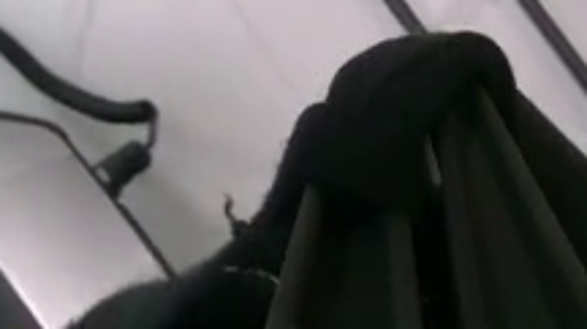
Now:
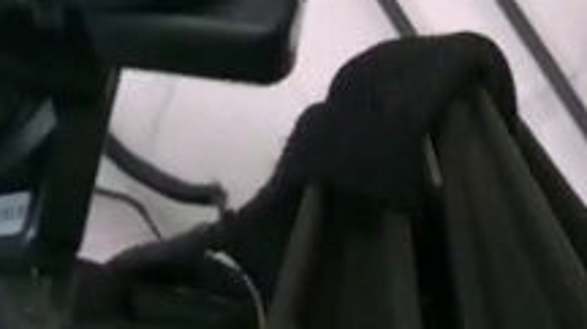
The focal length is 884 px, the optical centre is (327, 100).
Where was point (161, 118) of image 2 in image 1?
[85, 39]
